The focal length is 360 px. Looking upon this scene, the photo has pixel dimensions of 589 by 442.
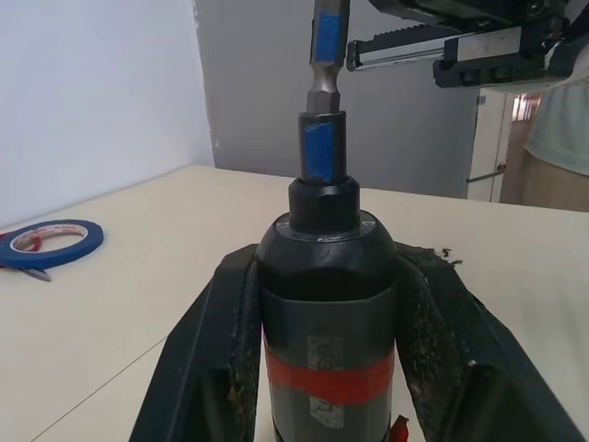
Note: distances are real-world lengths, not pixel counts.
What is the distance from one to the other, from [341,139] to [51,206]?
62.6cm

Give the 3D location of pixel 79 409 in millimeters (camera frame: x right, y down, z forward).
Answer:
(-134, 116, 223)

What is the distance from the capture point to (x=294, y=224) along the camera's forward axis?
0.08 metres

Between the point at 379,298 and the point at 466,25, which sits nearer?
the point at 379,298

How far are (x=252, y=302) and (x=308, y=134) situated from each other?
0.120 ft

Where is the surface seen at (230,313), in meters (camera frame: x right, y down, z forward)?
(-0.012, 0.017, 0.067)

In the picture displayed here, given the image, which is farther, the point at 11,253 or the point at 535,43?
the point at 11,253

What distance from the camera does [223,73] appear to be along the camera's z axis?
762 mm

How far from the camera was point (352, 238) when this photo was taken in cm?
7.7

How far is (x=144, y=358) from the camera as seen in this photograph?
261 millimetres

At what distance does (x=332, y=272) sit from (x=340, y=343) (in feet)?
0.05

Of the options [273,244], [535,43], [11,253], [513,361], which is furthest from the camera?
[11,253]

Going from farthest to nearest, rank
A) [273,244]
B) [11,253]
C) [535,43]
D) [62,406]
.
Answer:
[11,253], [62,406], [535,43], [273,244]

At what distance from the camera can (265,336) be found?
0.09 meters

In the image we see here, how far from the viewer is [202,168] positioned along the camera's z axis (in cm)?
77.4

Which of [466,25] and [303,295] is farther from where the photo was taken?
[466,25]

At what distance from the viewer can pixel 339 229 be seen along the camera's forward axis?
0.08 meters

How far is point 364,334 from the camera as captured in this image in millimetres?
78

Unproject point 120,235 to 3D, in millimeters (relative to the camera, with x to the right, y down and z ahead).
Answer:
(-228, 17, 472)

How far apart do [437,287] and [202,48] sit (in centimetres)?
82.1

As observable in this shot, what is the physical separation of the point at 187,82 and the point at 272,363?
0.77m

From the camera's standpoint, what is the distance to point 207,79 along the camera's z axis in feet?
2.58

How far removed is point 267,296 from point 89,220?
530mm
